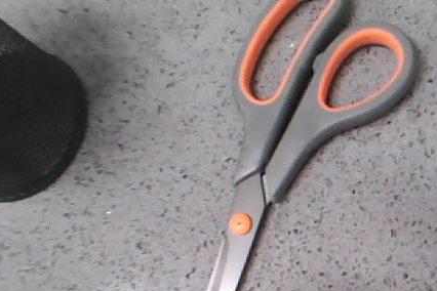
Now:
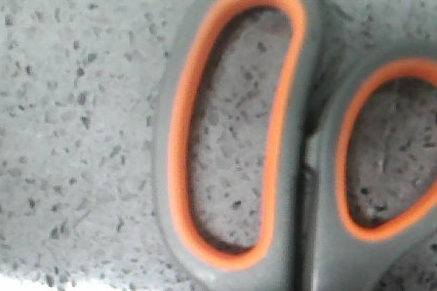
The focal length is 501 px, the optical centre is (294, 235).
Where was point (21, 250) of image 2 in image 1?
[151, 91]
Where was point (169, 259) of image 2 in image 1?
[216, 104]
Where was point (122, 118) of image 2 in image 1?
[212, 36]
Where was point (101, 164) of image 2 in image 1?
[197, 56]
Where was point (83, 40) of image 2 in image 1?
[204, 1]
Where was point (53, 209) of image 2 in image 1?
[171, 74]
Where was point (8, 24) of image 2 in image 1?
out of view
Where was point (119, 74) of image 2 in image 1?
[216, 17]
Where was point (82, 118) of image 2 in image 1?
[194, 35]
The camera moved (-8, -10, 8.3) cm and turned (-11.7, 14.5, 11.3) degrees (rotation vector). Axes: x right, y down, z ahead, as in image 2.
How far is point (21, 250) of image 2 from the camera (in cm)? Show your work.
Match in image 1: (151, 91)
Lens distortion: small
Without the rotation = (151, 91) rotated by (11.7, -14.5, -11.3) degrees = (-65, -3)
Disparity in y = -3 − 250 = -253 px
Pixels from centre = -3 − 235 = -238 px
Depth = (focal length × move down − pixels from centre × move ahead) ÷ disparity = (501 × (-10) − (-238) × 8.3) ÷ (-253) = (-5010 − (-1975.4)) ÷ (-253) = -3034.6 ÷ (-253) = 12.0 cm
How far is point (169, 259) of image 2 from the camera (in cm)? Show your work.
Match in image 1: (216, 104)
Lens distortion: small
Without the rotation = (216, 104) rotated by (11.7, -14.5, -11.3) degrees = (25, 5)
Disparity in y = 5 − 259 = -254 px
Pixels from centre = 5 − 235 = -230 px
Depth = (focal length × move down − pixels from centre × move ahead) ÷ disparity = (501 × (-10) − (-230) × 8.3) ÷ (-254) = (-5010 − (-1909)) ÷ (-254) = -3101 ÷ (-254) = 12.2 cm
